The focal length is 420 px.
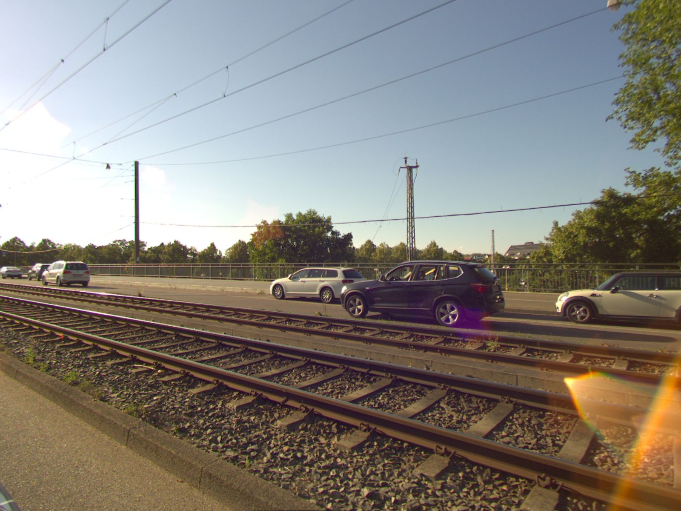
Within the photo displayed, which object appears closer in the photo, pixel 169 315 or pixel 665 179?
pixel 169 315

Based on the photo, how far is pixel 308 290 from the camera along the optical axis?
17.9 m

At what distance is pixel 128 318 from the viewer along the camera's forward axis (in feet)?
33.3

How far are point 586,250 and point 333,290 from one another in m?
10.9

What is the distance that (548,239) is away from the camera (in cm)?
2035

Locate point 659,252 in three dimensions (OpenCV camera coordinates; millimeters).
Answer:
(13072, -124, 18565)

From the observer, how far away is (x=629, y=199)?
1771cm

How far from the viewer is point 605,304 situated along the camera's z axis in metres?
11.9

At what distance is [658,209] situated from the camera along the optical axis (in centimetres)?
2001

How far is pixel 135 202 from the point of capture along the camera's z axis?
41.2m

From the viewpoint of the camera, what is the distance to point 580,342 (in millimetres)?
8838

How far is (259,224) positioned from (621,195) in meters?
25.6

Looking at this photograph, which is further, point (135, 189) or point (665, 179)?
point (135, 189)

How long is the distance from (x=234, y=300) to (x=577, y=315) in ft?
40.8

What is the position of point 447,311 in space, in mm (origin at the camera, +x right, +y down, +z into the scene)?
(2638, 1345, 10827)

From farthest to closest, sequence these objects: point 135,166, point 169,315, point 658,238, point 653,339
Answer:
point 135,166, point 658,238, point 169,315, point 653,339

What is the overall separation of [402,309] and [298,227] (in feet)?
74.1

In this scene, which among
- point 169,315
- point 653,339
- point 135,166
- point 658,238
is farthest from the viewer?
point 135,166

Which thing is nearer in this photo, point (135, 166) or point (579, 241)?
point (579, 241)

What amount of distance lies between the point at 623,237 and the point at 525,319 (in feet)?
38.9

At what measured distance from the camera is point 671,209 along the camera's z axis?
2149 cm

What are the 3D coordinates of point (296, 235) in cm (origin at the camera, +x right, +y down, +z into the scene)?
(-358, -156, 3385)

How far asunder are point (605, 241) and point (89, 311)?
20462mm
